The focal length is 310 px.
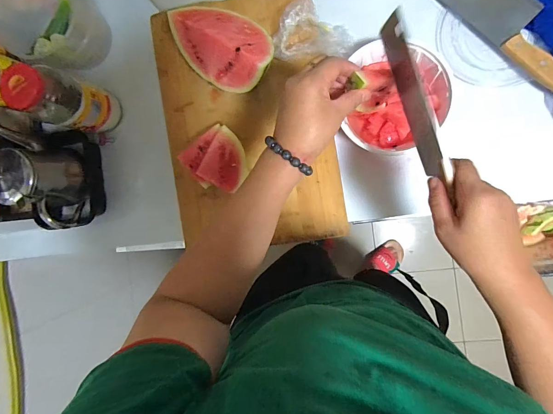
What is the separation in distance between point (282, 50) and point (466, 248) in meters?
0.40

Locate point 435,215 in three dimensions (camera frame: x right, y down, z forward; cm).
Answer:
(16.1, 0.8, 30.6)

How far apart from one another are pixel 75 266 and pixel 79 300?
10.9 cm

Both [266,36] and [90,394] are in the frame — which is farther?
[266,36]

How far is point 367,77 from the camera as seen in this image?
33.9 centimetres

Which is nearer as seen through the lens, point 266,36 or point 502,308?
point 502,308

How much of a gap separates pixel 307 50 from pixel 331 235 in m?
0.30

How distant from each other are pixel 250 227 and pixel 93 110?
396mm

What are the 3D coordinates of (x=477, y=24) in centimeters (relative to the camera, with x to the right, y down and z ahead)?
(32.3, -29.5, 47.0)

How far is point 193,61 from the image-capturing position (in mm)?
502

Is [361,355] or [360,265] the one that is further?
[360,265]

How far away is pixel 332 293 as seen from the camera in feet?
1.47

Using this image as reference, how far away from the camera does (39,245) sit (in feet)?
2.51

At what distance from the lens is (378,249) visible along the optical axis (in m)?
1.28

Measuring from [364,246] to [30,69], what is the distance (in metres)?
1.16

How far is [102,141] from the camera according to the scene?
614 millimetres

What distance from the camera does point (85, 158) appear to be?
56.2 centimetres

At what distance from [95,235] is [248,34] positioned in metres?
0.74

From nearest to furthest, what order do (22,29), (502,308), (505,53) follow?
1. (502,308)
2. (505,53)
3. (22,29)

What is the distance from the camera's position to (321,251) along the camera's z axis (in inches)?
38.92

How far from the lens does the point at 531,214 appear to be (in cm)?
61.5

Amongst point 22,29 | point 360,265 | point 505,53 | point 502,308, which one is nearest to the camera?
point 502,308

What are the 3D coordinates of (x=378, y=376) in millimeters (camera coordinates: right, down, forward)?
(72, 118, 221)
